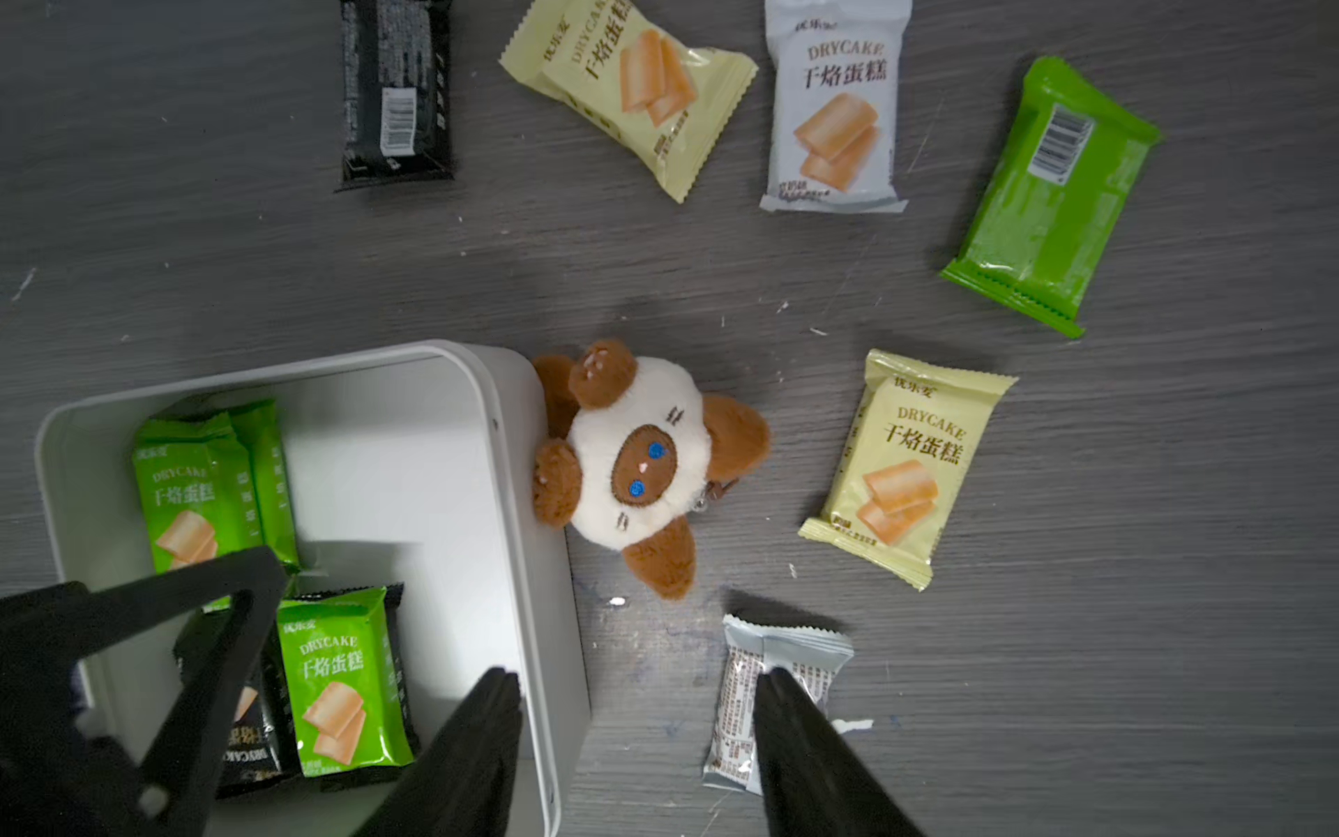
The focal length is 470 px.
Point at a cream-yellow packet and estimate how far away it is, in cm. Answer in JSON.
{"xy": [923, 413], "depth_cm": 18.5}
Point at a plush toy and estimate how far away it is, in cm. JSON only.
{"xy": [648, 443], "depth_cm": 17.5}
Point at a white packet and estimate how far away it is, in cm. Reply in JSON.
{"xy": [834, 44], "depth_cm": 17.6}
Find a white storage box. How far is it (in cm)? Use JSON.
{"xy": [411, 425], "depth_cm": 22.1}
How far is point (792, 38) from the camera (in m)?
0.179
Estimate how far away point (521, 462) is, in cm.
17.3
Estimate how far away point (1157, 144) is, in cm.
17.8
